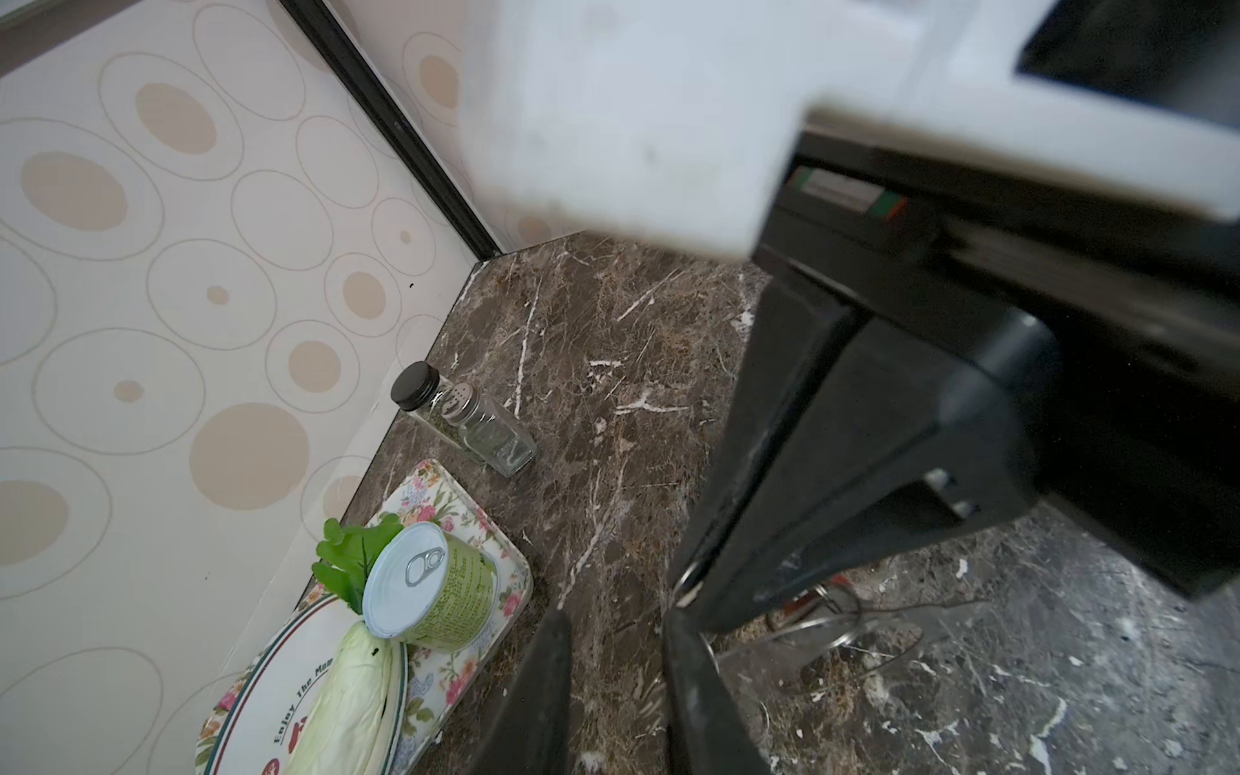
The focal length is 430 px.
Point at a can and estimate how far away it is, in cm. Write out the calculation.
Location: (428, 599)
Edges: (375, 562), (484, 625)
Size in pixels = √((484 − 375)² + (625 − 562)²) = 126 px
Physical size ≈ 9.3 cm
Depth = focal length × physical size ÷ size in pixels = 430 × 9.3 ÷ 126 = 31.7 cm
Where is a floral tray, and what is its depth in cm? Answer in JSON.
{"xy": [428, 498], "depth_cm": 43.9}
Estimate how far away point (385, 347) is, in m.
0.60
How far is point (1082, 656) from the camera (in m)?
0.20
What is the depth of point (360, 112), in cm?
58.7
